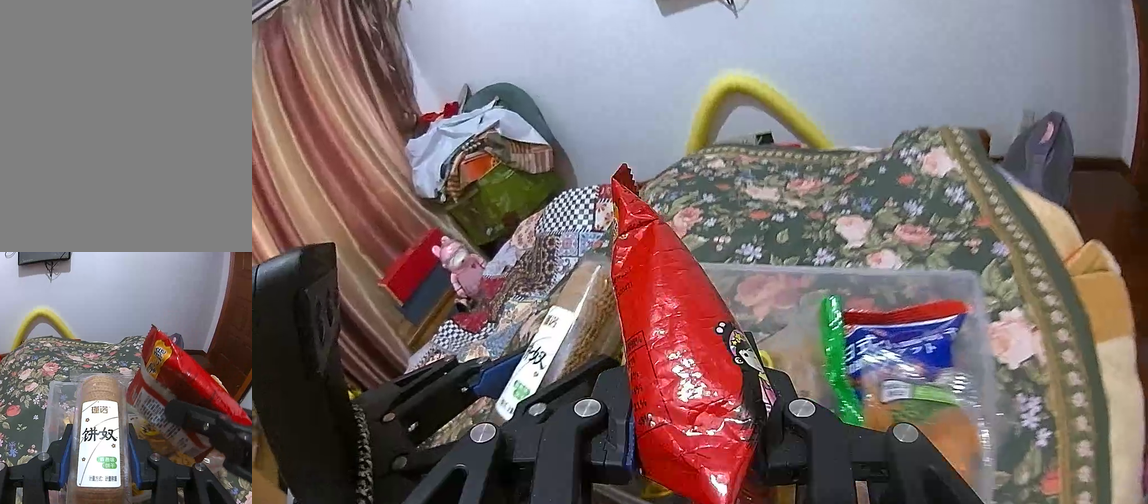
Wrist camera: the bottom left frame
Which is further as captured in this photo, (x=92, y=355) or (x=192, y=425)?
(x=92, y=355)

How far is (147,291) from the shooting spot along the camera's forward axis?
1.267m

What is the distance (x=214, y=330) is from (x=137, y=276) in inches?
52.82

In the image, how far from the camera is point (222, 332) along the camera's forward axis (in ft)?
5.589

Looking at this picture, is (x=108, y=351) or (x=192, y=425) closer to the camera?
(x=192, y=425)

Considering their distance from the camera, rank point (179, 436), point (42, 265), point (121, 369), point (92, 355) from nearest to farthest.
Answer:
point (179, 436)
point (121, 369)
point (92, 355)
point (42, 265)

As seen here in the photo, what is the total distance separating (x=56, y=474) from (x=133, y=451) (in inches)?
1.84

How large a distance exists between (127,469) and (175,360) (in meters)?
0.079

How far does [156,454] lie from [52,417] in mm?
124

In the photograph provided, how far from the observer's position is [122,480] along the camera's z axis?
0.074 m

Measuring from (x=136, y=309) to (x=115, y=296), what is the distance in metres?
0.252

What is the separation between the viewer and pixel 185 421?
9.9 centimetres

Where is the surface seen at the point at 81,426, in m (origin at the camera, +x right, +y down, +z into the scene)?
(-0.029, 0.032, 0.094)

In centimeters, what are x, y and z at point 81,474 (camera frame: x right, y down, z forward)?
(-2.4, 5.5, 7.1)

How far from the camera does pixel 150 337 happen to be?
4.59 inches

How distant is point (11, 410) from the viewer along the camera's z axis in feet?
0.695

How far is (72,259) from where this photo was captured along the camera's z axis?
2.822ft

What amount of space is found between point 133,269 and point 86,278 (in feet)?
1.388

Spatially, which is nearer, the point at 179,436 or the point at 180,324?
the point at 179,436

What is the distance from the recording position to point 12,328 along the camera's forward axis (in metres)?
0.969

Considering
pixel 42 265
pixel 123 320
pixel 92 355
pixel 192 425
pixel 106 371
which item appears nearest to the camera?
pixel 192 425

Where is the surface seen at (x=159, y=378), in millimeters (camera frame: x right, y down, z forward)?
(25, 0, 114)

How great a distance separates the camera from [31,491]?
4.1cm
